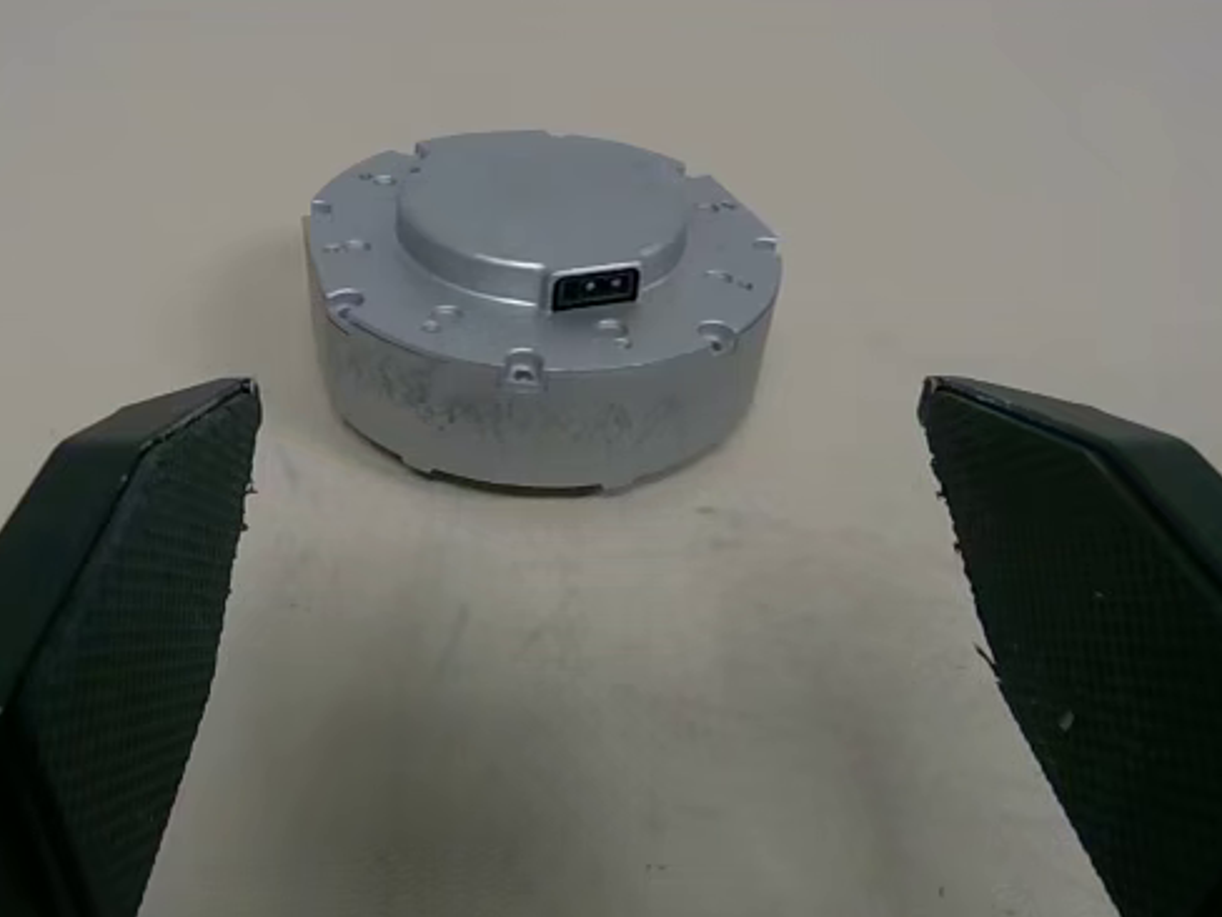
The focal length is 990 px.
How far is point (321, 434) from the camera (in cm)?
20.0
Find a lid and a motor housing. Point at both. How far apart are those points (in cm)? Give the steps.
Lid: at (549, 211), depth ≈ 18.9 cm
Motor housing: at (544, 314), depth ≈ 17.6 cm
Offset in the image plane ≈ 2.0 cm
Depth offset = 18.9 − 17.6 = 1.3 cm
Distance = √(offset in the image plane² + depth offset²) = √(2.0² + 1.3²) = 2.4 cm
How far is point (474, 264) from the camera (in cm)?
17.6
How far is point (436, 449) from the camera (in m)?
0.18
